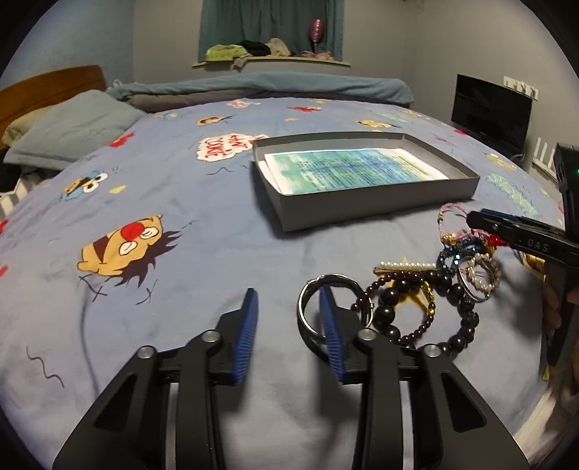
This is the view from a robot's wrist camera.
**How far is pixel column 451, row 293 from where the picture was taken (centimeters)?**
14.0 centimeters from the camera.

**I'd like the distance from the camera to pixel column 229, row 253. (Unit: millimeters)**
170 millimeters or so.

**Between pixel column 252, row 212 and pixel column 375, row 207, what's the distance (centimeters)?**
Around 12.1 centimeters.

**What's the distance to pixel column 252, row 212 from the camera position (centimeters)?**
I'd estimate 22.0 centimeters.

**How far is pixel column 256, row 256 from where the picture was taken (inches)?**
Maybe 6.7 inches.

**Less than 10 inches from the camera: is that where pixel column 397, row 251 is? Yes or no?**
Yes.

